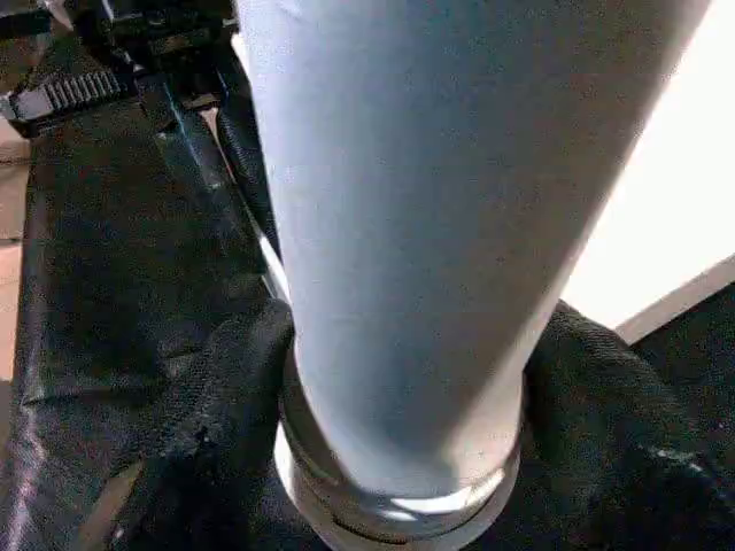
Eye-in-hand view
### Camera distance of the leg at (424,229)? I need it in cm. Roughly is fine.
5

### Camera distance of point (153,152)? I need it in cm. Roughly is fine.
25

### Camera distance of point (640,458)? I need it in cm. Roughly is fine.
6

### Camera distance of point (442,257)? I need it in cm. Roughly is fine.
5

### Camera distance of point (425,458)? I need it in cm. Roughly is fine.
8

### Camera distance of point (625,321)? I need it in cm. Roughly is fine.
17

